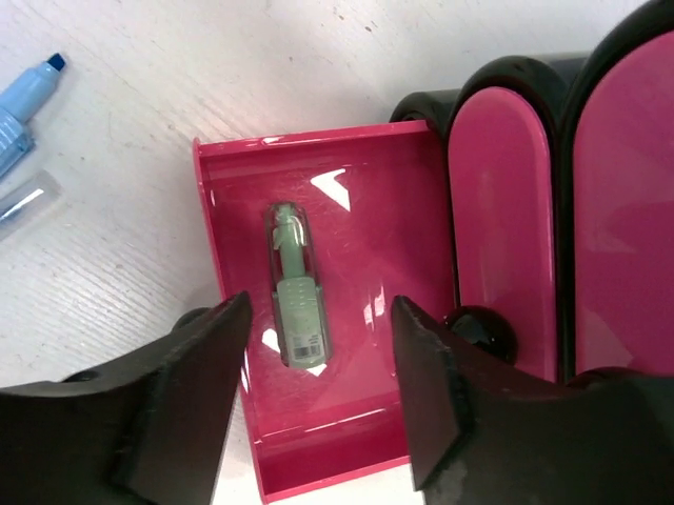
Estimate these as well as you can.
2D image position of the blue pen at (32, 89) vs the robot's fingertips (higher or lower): Higher.
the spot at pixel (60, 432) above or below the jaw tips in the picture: Below.
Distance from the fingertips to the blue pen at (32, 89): 5.8 in.
